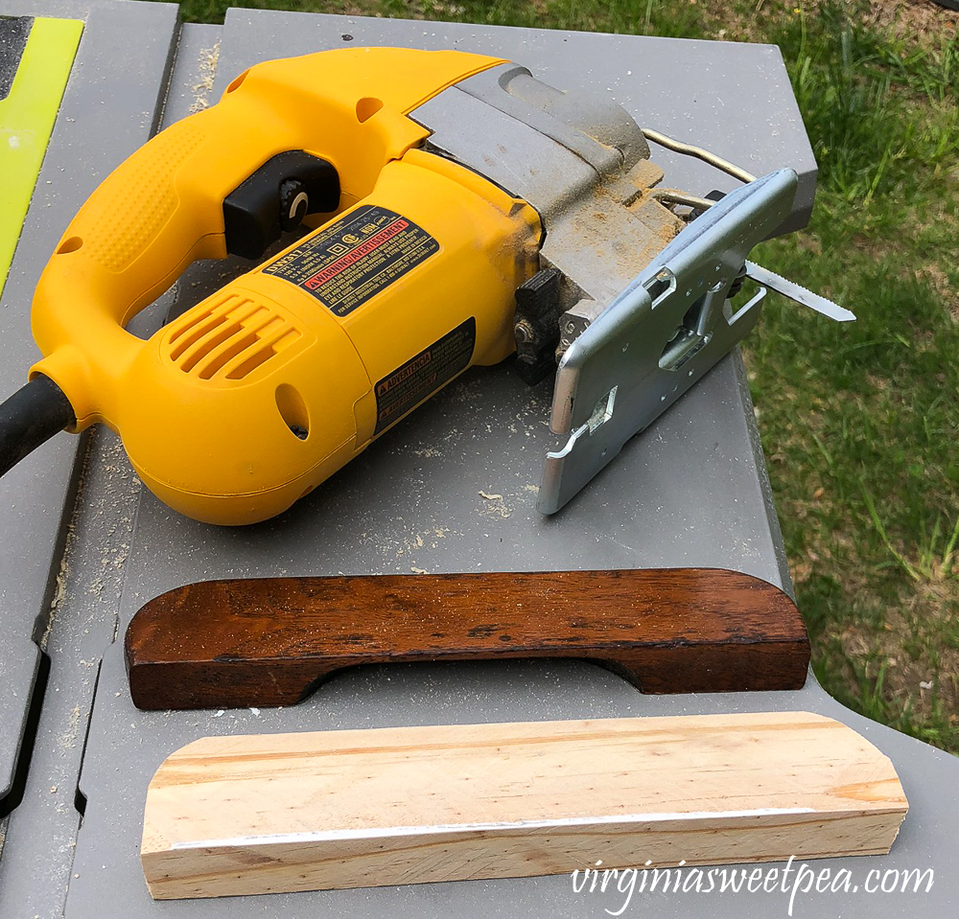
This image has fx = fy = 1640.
Along its longest axis, the unfinished wooden block at (509,804) measures 25.0 cm.
In reality, the jigsaw blade at (797,293) is 0.7 cm wide.
The actual distance between the unfinished wooden block at (509,804) and the warning label at (355,258) is close to 20.3 cm.
